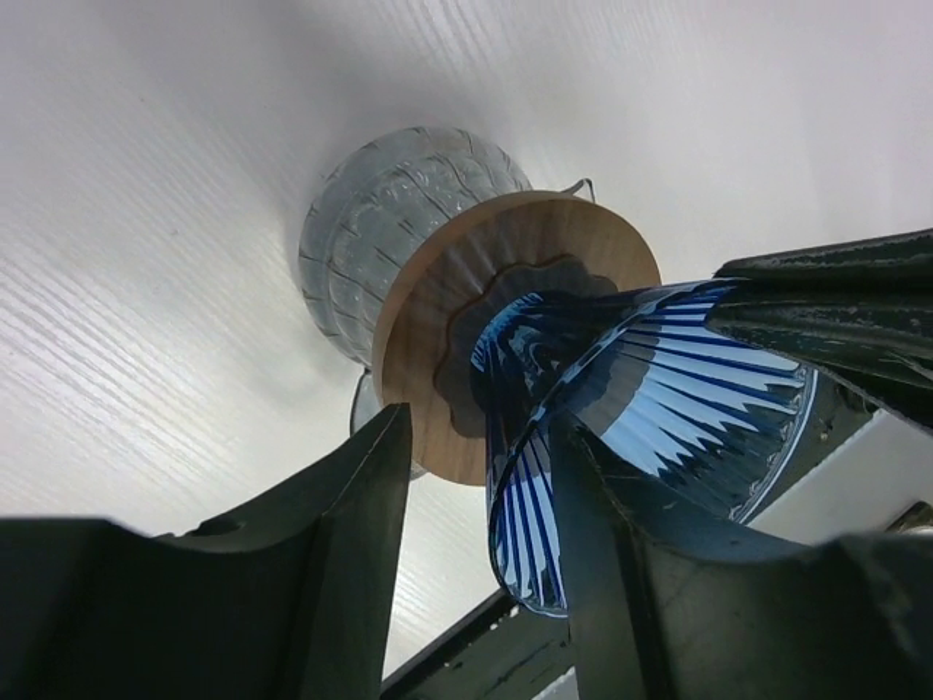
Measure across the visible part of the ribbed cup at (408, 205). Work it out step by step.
Physical size ≈ 10.4 cm
Opposite edges: (310, 314), (473, 135)
Size in the image = √((473 − 310)² + (314 − 135)²) = 242 px
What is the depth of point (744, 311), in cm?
12.1
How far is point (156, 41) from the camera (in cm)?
18.7
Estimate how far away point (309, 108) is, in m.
0.215
